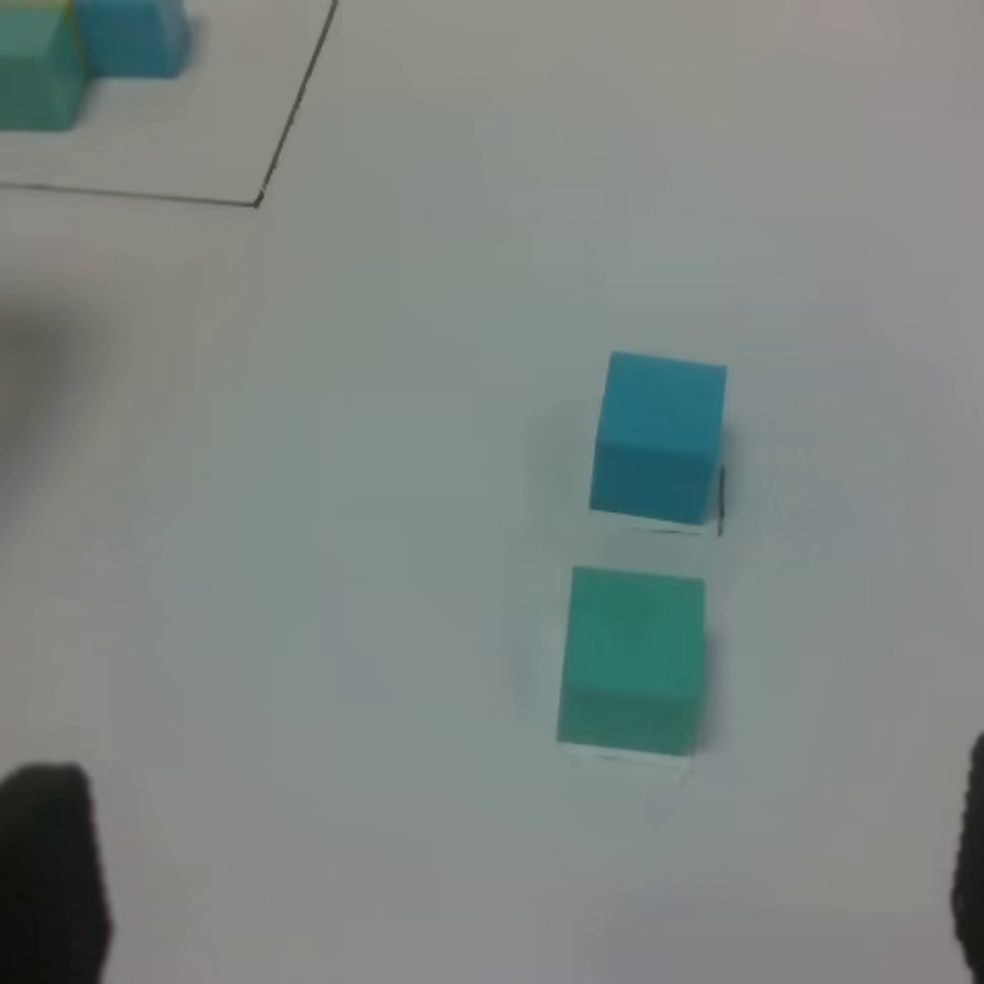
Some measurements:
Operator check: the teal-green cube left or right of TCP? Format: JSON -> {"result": "right"}
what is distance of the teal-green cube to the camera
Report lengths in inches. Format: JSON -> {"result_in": 14.2}
